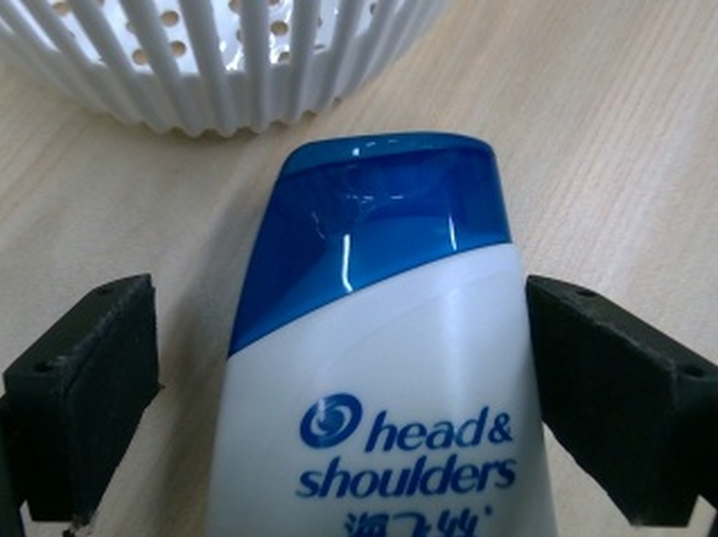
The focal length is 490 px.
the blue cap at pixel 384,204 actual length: 5 centimetres
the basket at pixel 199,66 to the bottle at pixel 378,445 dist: 7 centimetres
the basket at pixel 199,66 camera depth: 8 centimetres
